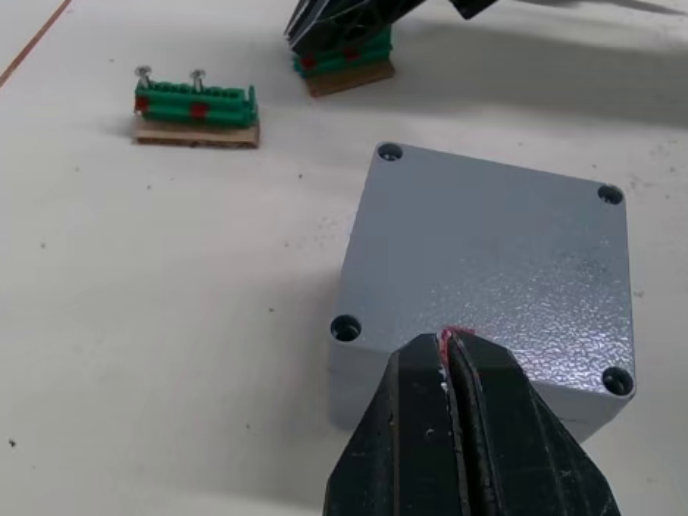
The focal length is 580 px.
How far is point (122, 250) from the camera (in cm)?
20.9
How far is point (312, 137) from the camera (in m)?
0.247
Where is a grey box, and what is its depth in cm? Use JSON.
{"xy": [503, 253], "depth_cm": 15.4}
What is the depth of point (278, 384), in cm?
18.6
